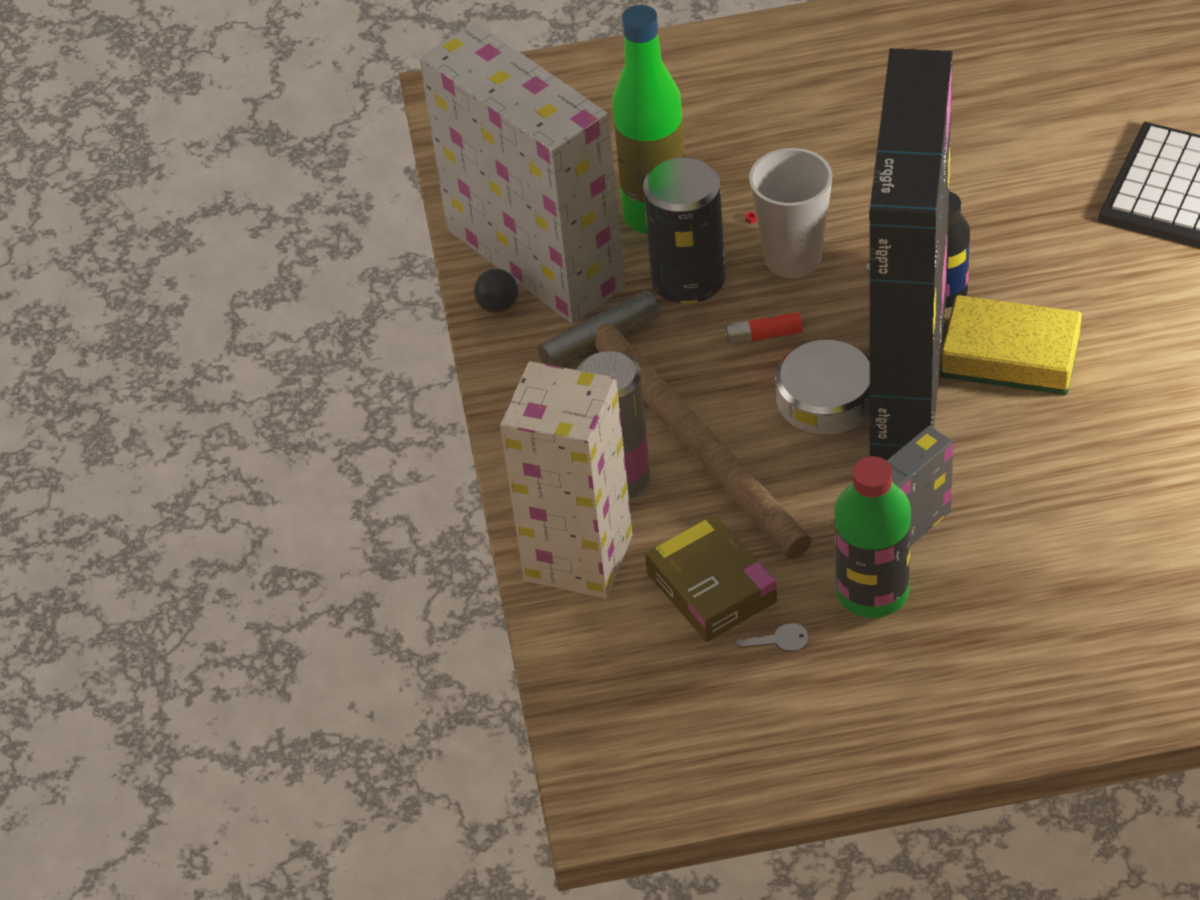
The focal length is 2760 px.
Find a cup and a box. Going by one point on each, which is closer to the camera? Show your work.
Cup: pixel (791, 209), depth ~ 237.4 cm
Box: pixel (567, 478), depth ~ 212.8 cm
Depths: 212.8 < 237.4
Closer: box
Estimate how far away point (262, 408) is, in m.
3.338
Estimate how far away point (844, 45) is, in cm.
265.0
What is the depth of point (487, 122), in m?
2.339
